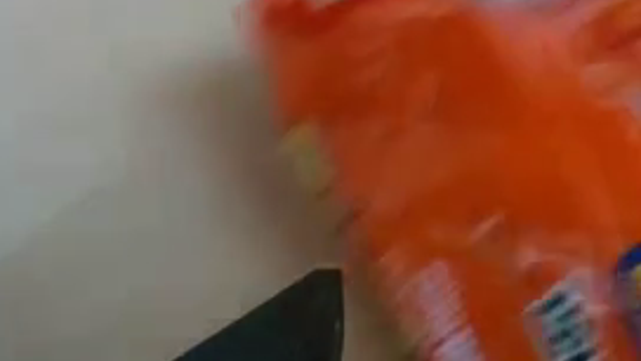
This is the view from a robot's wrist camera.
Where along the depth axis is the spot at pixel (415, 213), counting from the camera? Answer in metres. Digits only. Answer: 0.118
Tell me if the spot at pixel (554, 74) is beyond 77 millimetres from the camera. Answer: yes
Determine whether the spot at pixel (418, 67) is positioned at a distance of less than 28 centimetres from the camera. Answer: yes
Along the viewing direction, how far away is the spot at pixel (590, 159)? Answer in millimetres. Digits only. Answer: 112
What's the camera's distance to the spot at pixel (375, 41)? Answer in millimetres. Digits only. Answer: 112
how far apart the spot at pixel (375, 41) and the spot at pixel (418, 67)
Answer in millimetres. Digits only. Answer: 7
